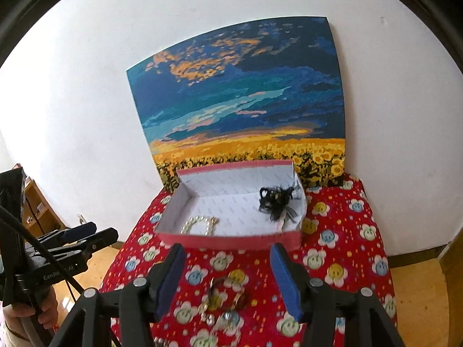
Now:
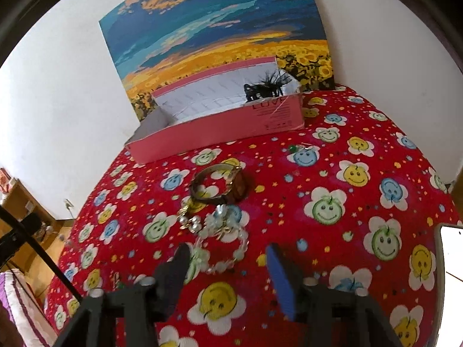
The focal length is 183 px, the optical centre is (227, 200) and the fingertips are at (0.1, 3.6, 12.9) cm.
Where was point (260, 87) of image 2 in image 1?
[273, 198]
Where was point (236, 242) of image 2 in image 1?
[233, 337]
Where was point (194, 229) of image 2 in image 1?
[210, 323]
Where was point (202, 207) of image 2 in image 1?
[215, 308]
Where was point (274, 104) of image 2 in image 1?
[279, 236]
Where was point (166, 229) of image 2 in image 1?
[191, 316]
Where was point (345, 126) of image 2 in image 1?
[333, 250]
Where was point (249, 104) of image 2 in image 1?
[259, 235]
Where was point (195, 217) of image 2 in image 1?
[211, 315]
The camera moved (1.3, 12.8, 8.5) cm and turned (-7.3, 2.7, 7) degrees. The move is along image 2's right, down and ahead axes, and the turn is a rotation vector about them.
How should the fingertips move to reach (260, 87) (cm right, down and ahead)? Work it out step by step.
Same point in image 1: (273, 198)
Lens distortion: too large to triangulate
Estimated depth ≈ 25.5 cm
Right of the camera ≈ 5.4 cm
Down from the camera ≈ -18.3 cm
From the fingertips = (right, down, depth) − fingertips = (5.4, -18.3, 25.5) − (0.1, 3.6, 12.9) = (5.3, -21.9, 12.6) cm
Between the fingers? no
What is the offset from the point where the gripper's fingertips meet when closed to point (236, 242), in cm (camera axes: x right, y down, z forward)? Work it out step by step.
Same point in image 1: (233, 337)
Lens distortion: too large to triangulate
Estimated depth ≈ 14.1 cm
Right of the camera ≈ 0.8 cm
Down from the camera ≈ 3.4 cm
From the fingertips = (right, down, depth) − fingertips = (0.8, 3.4, 14.1) − (0.1, 3.6, 12.9) = (0.7, -0.2, 1.2) cm
Between the fingers? maybe
